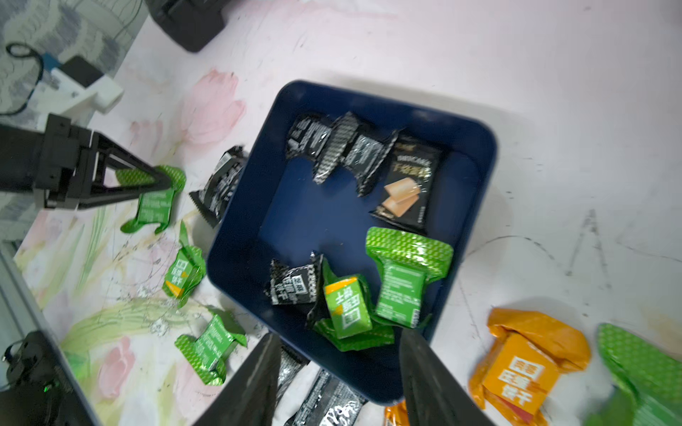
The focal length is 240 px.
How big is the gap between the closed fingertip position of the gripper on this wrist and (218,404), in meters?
0.046

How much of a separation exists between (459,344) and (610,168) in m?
0.169

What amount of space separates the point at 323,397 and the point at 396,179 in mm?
184

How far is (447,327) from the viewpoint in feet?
0.638

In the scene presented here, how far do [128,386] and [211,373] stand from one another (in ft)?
0.444

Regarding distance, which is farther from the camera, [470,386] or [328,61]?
[328,61]

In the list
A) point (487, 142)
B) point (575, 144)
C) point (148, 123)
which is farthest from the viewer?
point (148, 123)

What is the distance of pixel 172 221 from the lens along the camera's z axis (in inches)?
12.19

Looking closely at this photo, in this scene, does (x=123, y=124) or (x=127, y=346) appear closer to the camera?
(x=127, y=346)

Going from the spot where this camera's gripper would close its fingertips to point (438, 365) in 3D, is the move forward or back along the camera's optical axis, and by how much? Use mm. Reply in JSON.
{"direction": "back", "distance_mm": 21}

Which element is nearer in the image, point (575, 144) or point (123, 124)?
point (575, 144)

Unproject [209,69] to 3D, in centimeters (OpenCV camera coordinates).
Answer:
(-18.3, -18.7, 34.1)

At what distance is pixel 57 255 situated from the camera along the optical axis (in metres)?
0.372

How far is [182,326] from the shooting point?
275 mm

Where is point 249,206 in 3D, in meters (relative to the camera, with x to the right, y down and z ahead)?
(-0.086, -0.003, 0.235)

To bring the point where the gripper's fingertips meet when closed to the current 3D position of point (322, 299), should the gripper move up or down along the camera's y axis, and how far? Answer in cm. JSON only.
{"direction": "down", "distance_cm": 2.4}

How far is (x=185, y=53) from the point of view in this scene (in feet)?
1.200

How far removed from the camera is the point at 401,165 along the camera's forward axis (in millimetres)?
211

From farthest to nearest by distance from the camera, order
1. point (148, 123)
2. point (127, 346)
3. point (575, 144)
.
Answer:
point (148, 123), point (127, 346), point (575, 144)

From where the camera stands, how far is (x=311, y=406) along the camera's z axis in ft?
0.663

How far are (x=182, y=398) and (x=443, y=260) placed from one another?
0.986ft

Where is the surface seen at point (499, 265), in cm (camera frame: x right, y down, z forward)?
(12.9, 4.2, 19.0)

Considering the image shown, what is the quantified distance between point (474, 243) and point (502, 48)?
17.1 cm

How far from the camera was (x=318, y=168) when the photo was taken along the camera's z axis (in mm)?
235

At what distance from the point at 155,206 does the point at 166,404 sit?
210 mm

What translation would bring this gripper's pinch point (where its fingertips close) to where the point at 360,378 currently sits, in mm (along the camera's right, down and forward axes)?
(15, 58, 70)

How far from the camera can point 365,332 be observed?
202 millimetres
